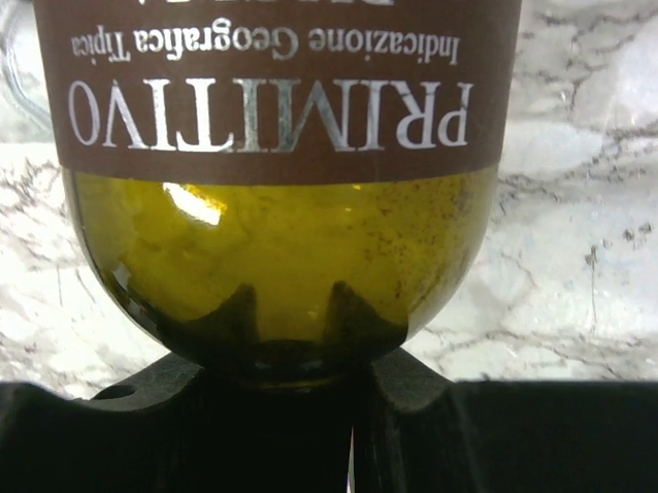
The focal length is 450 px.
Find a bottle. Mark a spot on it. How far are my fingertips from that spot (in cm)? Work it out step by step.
Where the fingertips would meet: pixel (298, 307), depth ~ 14.9 cm
Bottle: pixel (281, 126), depth ~ 6.4 cm
Forward = object depth - fingertip depth = 6.4 - 14.9 = -8.5 cm
Right of the fingertips ~ 0.0 cm
Down from the fingertips ~ -3.7 cm
Total distance = sqrt(forward**2 + right**2 + down**2) = sqrt((-8.5)**2 + 0.0**2 + (-3.7)**2) = 9.3 cm
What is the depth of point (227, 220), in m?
0.067
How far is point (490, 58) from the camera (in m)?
0.077
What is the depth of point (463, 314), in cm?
23.2
